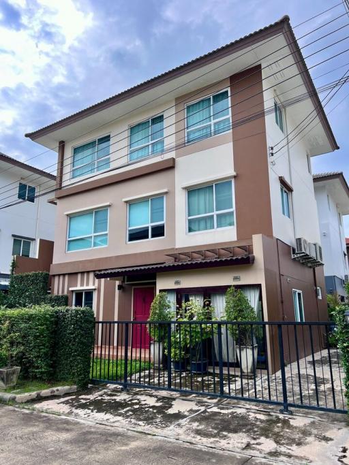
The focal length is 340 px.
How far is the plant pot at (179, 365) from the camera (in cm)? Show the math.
Edges: (172, 366), (186, 366)
Actual size ≈ 35.1 cm
Apparent size = 186 − 172 = 14 px
Depth = focal length × actual size ÷ apparent size = 340 × 35.1 ÷ 14 = 852.4 cm
